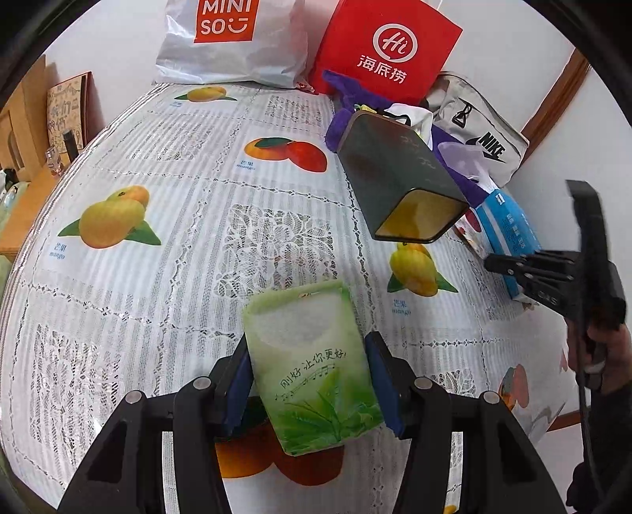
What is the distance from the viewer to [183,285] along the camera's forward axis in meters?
0.13

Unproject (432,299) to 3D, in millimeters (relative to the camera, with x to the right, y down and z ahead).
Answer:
(100, 21, 183)

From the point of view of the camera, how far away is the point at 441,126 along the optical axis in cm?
39.8

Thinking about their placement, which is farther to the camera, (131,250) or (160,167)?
(160,167)

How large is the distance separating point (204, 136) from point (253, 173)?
3.17 inches

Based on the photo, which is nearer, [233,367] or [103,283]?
[233,367]

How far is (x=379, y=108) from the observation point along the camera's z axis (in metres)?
0.36

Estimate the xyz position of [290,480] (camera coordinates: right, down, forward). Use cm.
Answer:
(-1.1, 10.8, 9.3)

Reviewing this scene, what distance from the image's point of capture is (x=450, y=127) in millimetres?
388

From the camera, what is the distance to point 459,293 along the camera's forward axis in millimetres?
200

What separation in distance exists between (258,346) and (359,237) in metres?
0.13

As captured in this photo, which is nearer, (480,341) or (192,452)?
(192,452)

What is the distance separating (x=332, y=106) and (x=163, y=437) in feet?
1.50

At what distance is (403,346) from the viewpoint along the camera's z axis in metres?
0.15

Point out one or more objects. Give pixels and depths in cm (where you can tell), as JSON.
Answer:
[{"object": "white Miniso bag", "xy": [229, 40]}, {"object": "green tissue pack", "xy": [312, 368], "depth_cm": 9.6}, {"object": "fruit-print tablecloth", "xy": [158, 198], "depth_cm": 15.0}, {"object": "red bag", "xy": [383, 48]}]

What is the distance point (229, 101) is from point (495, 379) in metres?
0.45

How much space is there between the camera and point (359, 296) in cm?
16.1

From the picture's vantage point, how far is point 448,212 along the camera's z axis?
177mm
